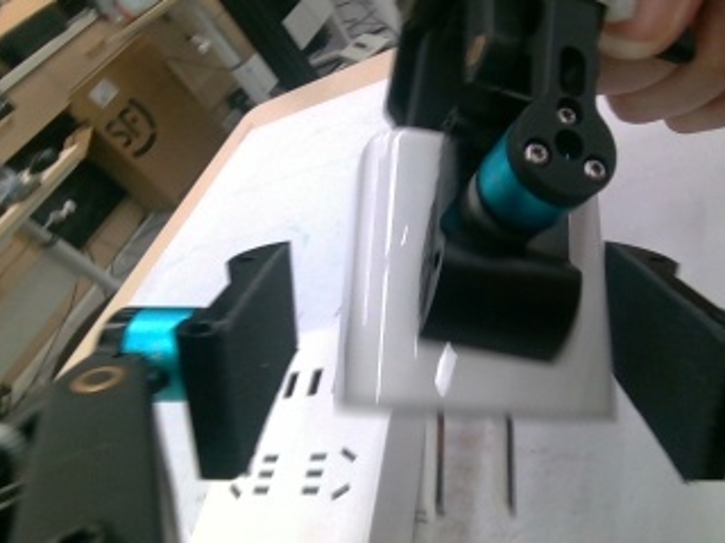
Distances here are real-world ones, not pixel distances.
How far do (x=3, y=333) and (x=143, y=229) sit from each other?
80.1 cm

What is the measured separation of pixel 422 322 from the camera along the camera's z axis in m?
0.103

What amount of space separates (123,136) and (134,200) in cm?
38.1

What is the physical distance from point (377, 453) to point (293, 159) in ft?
1.129

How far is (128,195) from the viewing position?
2683 millimetres

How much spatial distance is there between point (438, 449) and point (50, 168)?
1680 mm

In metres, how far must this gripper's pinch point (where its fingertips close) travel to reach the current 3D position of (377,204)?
0.028

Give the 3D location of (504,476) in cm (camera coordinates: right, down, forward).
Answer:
(5.3, 7.6, 17.9)

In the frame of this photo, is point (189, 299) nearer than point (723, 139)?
No

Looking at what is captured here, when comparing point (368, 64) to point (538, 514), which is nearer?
point (538, 514)

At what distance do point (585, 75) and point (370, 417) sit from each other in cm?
14.5

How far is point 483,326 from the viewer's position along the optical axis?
0.097 metres

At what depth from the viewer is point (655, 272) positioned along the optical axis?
8.0 cm

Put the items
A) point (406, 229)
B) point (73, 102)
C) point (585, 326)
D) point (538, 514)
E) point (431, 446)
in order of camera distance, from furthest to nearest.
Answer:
point (73, 102) → point (431, 446) → point (538, 514) → point (406, 229) → point (585, 326)

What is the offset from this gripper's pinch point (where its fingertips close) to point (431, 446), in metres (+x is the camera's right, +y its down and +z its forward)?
(0.010, 0.066, 0.091)

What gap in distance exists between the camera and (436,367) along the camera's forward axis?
0.104 meters

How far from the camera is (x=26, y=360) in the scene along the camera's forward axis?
7.248ft

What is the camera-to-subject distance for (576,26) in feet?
0.309

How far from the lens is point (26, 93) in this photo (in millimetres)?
2116

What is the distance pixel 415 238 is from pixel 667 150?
0.192 m

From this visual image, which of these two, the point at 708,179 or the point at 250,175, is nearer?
the point at 708,179

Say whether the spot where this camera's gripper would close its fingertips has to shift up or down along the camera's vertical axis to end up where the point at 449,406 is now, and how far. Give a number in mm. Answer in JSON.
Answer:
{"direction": "down", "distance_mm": 21}

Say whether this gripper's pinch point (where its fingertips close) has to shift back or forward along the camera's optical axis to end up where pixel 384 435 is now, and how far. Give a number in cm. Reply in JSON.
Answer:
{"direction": "forward", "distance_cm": 7.2}

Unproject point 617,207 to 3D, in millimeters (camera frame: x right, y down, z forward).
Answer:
(124, -31, 228)

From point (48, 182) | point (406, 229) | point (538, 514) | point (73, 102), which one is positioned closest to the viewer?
point (406, 229)

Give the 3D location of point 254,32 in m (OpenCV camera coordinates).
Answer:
(-0.226, -0.508, 1.062)

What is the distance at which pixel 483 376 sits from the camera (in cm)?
10.0
